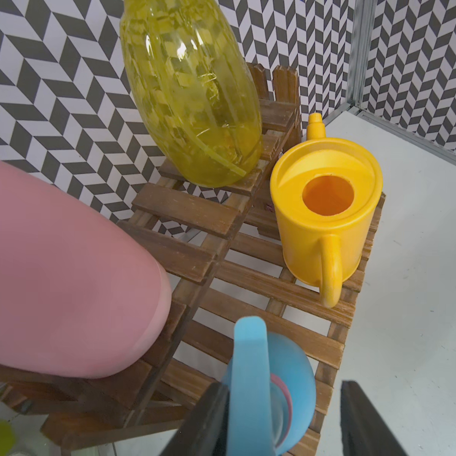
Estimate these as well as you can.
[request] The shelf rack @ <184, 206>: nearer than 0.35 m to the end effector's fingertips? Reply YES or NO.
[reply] YES
